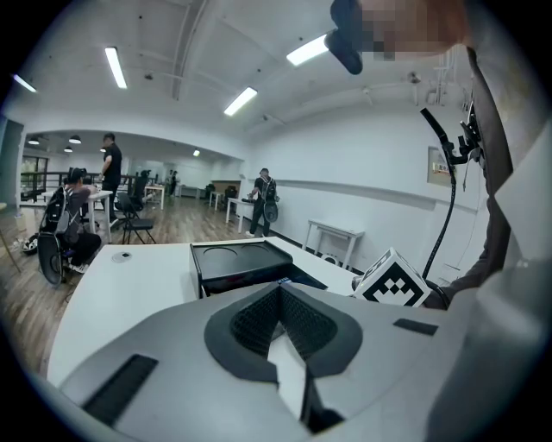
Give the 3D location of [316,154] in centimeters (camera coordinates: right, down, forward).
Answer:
(80.2, -134.5, 250.3)

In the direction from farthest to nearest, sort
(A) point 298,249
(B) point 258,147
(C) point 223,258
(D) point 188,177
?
(D) point 188,177, (B) point 258,147, (A) point 298,249, (C) point 223,258

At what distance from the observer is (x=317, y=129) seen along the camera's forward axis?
2.44 metres

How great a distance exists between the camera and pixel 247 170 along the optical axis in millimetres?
4344

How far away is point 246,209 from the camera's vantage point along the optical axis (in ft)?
14.43

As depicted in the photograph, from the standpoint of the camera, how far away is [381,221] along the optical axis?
68.90 inches

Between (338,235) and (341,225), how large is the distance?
51.4 cm

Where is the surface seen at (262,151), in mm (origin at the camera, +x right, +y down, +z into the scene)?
(-487, -2087, 3782)

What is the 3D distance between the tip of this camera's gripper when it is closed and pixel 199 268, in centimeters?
19.1

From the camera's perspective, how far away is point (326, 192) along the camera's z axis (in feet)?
8.05

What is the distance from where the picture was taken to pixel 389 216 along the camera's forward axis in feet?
5.46

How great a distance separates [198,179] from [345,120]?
5889 millimetres

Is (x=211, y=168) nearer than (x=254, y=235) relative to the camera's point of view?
No

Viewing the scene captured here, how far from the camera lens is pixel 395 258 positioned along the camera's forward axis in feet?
0.37

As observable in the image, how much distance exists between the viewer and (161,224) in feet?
7.65

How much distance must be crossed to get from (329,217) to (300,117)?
250.5 centimetres

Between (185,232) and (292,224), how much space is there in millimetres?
2340

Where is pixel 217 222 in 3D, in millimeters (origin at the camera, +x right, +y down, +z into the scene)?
(-1723, 102, 3526)

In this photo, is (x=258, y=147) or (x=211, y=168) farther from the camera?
(x=211, y=168)

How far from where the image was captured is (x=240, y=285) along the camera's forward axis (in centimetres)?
25.0

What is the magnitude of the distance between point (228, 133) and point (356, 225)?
175.06 inches

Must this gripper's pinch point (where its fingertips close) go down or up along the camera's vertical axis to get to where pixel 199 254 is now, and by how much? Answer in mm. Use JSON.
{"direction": "down", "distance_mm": 29}

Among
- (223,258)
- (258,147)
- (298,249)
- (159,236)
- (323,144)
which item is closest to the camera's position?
(223,258)

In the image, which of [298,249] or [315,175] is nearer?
[298,249]

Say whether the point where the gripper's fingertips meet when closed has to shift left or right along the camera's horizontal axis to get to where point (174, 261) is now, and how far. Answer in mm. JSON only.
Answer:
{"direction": "left", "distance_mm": 322}

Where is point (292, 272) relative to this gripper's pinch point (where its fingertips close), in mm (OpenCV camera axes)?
(31, 91, 225)

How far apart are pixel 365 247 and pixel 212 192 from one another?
536.3 centimetres
